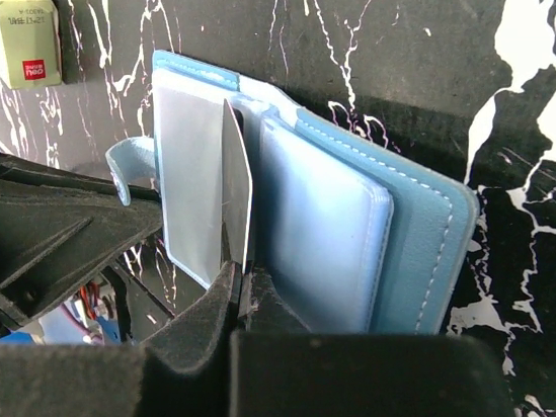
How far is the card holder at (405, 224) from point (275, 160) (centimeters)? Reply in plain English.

The segment joining the card holder at (405, 224) and point (275, 160) has a length of 4.8 cm.

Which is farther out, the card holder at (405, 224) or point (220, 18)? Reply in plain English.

Between the card holder at (405, 224) and point (220, 18), the object deeper in the scene is point (220, 18).

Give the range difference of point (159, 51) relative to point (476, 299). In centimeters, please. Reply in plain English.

The extra depth of point (159, 51) over point (476, 299) is 7.2 cm.

